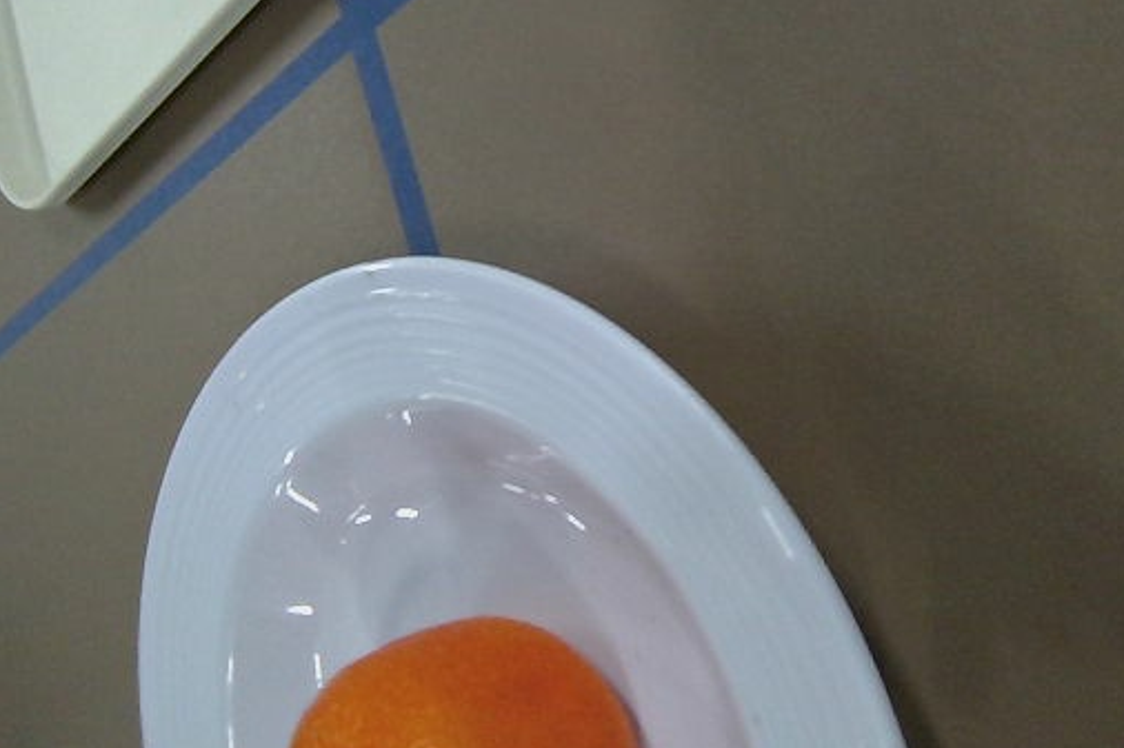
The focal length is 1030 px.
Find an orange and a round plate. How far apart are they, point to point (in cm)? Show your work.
Orange: at (472, 733), depth: about 18.6 cm
Round plate: at (432, 445), depth: about 22.9 cm
Offset in the image plane: about 4.9 cm
Depth offset = 22.9 - 18.6 = 4.3 cm
Distance = sqrt(offset in the image plane^2 + depth offset^2) = sqrt(4.9^2 + 4.3^2) = 6.5 cm
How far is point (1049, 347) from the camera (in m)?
0.170
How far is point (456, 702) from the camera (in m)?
0.190
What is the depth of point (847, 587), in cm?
19.3
